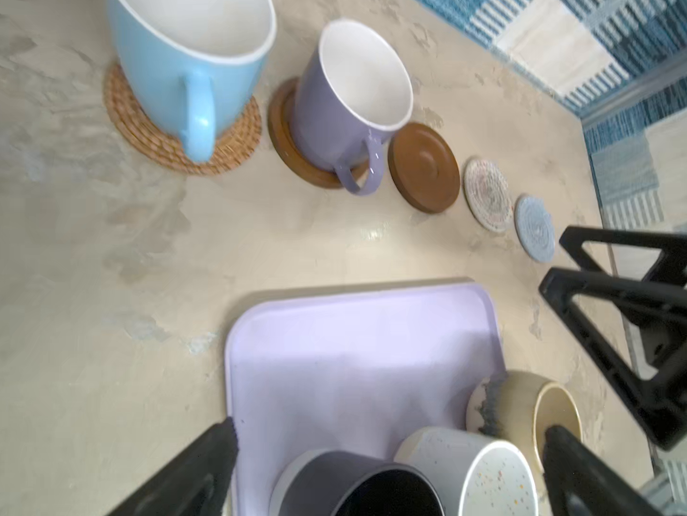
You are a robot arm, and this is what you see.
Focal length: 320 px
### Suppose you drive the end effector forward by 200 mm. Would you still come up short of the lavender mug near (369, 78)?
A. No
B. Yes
B

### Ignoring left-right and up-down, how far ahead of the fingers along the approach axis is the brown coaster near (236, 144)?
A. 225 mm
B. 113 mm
A

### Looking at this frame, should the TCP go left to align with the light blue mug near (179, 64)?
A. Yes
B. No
A

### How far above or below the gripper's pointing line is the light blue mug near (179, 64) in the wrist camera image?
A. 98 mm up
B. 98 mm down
A

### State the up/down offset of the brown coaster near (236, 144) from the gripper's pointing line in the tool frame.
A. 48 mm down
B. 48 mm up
B

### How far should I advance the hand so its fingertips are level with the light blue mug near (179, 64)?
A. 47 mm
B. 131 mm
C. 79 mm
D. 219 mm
B

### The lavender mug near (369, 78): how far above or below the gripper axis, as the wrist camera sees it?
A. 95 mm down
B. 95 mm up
B

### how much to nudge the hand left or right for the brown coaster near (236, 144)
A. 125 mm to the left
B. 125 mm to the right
A

